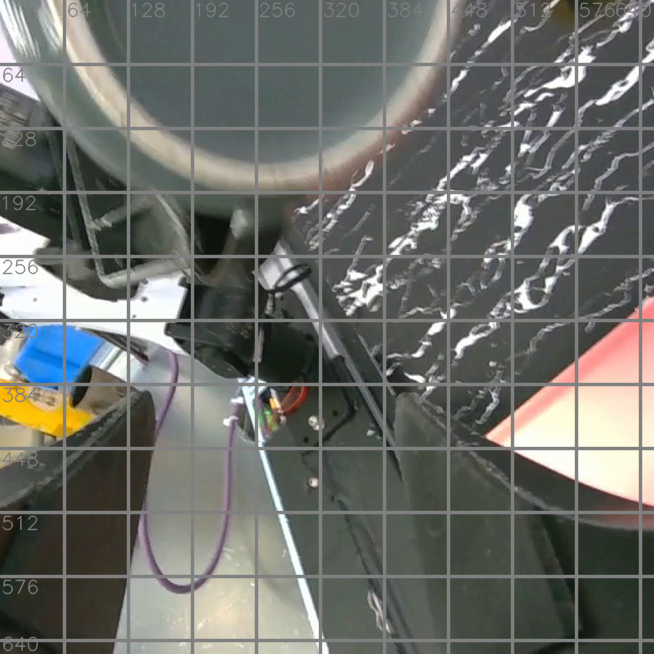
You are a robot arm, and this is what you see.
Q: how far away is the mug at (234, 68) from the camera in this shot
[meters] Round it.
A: 0.09
